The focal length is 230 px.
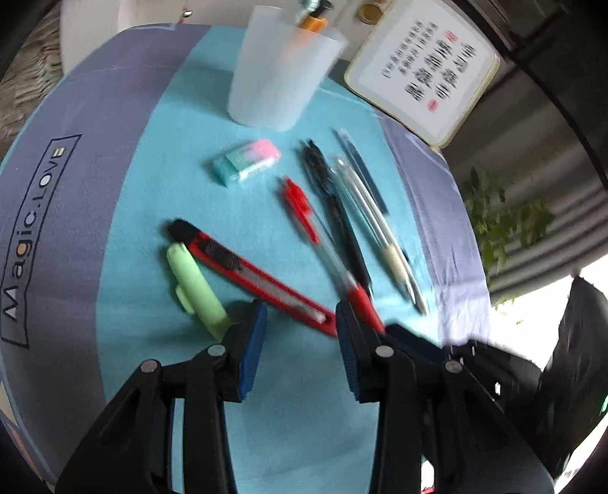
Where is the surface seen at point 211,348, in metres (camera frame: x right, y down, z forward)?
(-0.035, 0.038, 0.077)

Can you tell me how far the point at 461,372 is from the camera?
0.061m

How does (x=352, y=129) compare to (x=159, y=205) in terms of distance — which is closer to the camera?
(x=159, y=205)

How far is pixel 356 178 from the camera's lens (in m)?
0.189

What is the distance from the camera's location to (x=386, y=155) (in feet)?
0.770

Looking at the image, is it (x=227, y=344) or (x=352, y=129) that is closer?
(x=227, y=344)

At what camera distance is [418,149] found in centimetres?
28.2

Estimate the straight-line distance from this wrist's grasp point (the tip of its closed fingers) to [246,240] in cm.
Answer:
5.3

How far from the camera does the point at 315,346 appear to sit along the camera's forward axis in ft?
0.425

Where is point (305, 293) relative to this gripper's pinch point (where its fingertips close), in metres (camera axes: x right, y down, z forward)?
(0.000, -0.008, 0.009)

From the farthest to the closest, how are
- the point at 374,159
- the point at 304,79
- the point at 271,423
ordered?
the point at 374,159
the point at 304,79
the point at 271,423

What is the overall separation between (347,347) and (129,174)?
0.533 ft

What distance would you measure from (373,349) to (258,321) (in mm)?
52

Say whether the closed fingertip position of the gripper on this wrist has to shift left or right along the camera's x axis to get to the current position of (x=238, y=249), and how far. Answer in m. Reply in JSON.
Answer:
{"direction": "left", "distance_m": 0.039}

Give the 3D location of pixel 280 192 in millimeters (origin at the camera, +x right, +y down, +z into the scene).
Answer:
(-18, -39, 159)

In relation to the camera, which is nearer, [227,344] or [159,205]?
[227,344]

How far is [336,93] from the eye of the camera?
0.246m

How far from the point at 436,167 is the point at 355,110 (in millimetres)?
148

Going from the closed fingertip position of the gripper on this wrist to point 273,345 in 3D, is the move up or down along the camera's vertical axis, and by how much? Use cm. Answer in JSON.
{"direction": "down", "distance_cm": 1.9}

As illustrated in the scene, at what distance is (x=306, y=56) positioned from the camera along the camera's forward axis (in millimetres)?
114

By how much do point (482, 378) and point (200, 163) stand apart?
236mm

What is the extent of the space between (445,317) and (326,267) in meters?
0.134

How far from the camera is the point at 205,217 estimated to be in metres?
0.130

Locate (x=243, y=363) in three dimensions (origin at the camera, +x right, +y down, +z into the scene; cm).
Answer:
(-2.2, 4.0, 7.2)

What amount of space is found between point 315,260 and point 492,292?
681 mm

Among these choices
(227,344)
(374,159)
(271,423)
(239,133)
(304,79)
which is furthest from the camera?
(374,159)

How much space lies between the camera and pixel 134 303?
0.314 ft
